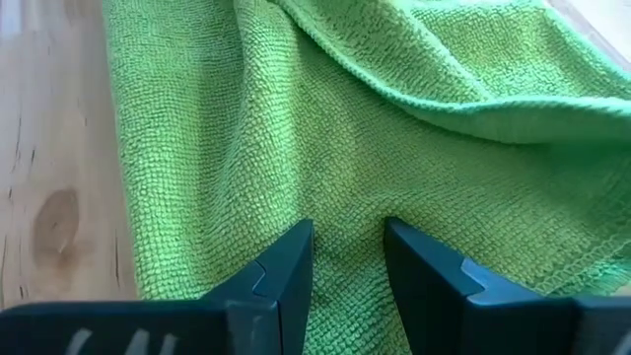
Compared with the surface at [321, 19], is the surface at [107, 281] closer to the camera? Yes.
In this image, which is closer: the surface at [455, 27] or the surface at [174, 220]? The surface at [174, 220].
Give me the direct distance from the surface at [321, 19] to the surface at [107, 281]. 12.2 centimeters.
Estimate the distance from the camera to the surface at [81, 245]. 10.0 centimeters.
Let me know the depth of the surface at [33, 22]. 13.3 centimeters.
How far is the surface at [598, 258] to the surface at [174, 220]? 13.0 centimeters.
